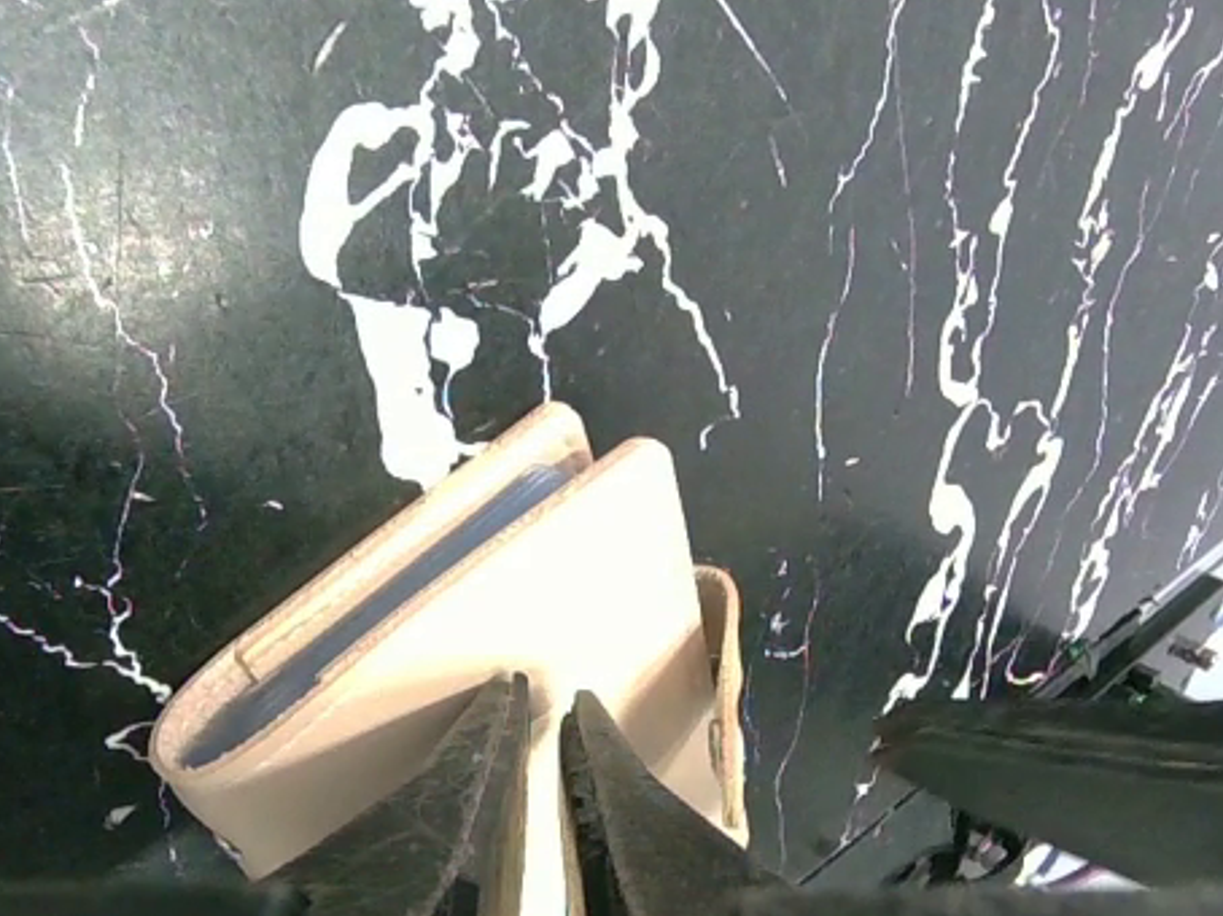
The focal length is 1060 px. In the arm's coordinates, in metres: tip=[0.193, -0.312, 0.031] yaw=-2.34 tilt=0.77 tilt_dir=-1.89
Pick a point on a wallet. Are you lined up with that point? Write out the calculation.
Wallet: pixel (545, 567)
Going straight down, the gripper lands at: (533, 706)
Gap right in the picture ≈ 0.002 m
Gap up in the picture ≈ 0.022 m
Picture right, in the arm's axes = (cos(yaw), sin(yaw)) = (cos(-2.34), sin(-2.34)) = (-0.696, -0.718)
Picture up, in the arm's axes = (-sin(yaw), cos(yaw)) = (0.718, -0.696)
Move = gap right × picture right + gap up × picture up = 0.002 × (-0.696, -0.718) + 0.022 × (0.718, -0.696) = (0.014, -0.017) m
New position = tip + move = (0.193, -0.312) + (0.014, -0.017) = (0.207, -0.329) m
Length of the move = √(0.014² + (-0.017)²) = 0.022 m
Lined up (within 0.02 m)? 0.022 ≥ 0.02, so no
